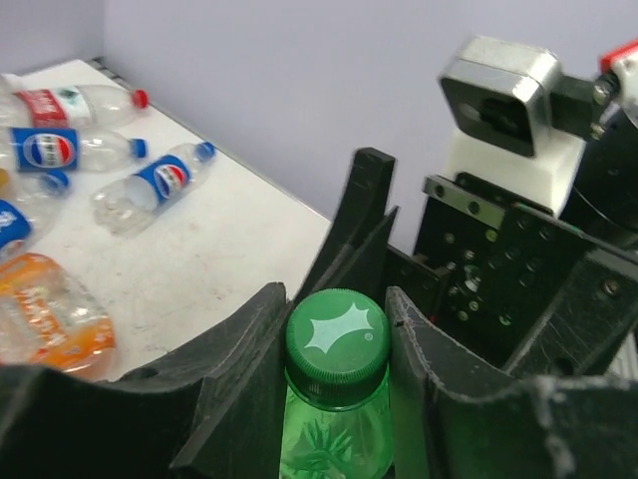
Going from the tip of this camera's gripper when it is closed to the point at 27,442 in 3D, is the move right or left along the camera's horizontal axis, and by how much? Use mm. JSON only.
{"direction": "left", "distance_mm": 29}

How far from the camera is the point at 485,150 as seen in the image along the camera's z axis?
0.19 metres

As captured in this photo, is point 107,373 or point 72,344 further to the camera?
point 107,373

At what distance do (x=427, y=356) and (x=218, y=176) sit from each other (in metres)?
0.72

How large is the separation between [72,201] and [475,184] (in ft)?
1.96

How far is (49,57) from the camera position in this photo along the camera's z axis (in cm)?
76.3

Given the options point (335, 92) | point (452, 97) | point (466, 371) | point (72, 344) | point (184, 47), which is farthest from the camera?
point (184, 47)

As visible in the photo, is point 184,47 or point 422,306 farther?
point 184,47

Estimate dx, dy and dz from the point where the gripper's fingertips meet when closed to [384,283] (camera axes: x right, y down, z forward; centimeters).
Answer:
(3.0, 0.6, 8.6)

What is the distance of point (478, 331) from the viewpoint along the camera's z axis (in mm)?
205

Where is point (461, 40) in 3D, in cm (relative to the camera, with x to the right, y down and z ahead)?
(20.1, -28.0, 59.4)

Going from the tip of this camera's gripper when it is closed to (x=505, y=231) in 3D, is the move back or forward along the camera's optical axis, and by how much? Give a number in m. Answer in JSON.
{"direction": "forward", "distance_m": 0.030}

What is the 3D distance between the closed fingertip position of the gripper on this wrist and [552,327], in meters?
0.08

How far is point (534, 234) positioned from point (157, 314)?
50.3 cm

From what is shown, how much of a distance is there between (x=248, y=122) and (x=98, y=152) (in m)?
0.27

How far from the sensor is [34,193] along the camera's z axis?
591 millimetres

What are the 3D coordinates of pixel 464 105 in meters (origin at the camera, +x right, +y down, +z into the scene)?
(0.061, -0.056, 0.176)

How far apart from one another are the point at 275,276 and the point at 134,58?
0.52 m

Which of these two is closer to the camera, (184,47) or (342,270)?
(342,270)

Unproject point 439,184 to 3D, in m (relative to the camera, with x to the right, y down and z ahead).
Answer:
(0.058, -0.027, 0.204)

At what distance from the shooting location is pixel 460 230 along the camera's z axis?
0.21 metres

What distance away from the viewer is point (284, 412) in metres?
0.13

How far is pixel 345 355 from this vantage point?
111 mm

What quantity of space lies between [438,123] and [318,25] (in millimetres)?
238

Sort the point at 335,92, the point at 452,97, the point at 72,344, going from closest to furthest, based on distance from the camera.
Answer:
the point at 452,97, the point at 72,344, the point at 335,92

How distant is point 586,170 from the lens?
0.21m

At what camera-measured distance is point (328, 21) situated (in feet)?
2.15
